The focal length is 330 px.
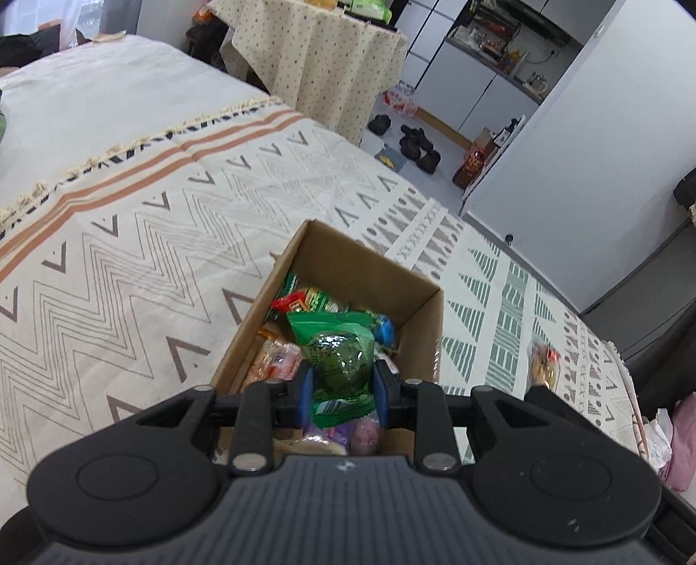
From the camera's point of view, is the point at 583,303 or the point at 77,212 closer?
the point at 77,212

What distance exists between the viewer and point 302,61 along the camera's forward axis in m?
0.645

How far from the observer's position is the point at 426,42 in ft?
7.638

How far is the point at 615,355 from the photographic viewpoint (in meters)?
0.620

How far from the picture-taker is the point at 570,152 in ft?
3.744

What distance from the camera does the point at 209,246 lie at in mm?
357

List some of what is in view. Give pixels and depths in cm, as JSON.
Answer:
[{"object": "open cardboard box", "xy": [344, 257], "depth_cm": 31.5}, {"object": "bed", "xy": [131, 244], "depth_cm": 31.4}, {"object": "green snack packet", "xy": [337, 352], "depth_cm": 13.8}]

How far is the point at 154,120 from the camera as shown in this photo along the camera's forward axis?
18.16 inches

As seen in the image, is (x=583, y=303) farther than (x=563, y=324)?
Yes

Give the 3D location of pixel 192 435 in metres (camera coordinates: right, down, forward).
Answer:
(-0.037, 0.035, 0.066)

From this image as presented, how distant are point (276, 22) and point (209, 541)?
0.892 m

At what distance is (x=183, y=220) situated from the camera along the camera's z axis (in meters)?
0.368

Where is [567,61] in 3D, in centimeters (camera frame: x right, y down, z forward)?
(193.8, -198.8, 177.0)

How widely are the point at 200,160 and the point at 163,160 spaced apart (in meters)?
0.062

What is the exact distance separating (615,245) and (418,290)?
1.600 metres

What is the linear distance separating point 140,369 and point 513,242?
173.1 centimetres

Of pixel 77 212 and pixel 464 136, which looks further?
pixel 464 136

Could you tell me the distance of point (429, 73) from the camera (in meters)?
2.164
